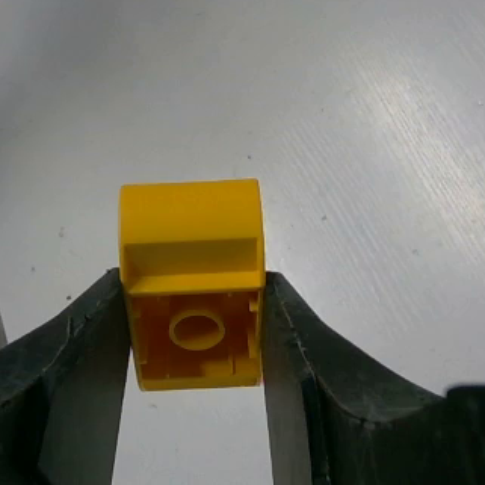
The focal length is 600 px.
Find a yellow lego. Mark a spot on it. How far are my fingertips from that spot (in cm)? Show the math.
Where the fingertips would meet: at (196, 283), depth ≈ 14.9 cm
Yellow lego: at (191, 236), depth ≈ 12.8 cm
Ahead = object depth - fingertip depth = 12.8 - 14.9 = -2.1 cm
Right of the fingertips ≈ 0.0 cm
Down from the fingertips ≈ -1.3 cm
Total distance = √(ahead² + right² + down²) = √((-2.1)² + 0.0² + (-1.3)²) = 2.5 cm
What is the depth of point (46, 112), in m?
0.536
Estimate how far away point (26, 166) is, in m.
0.531
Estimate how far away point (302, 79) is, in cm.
43.1
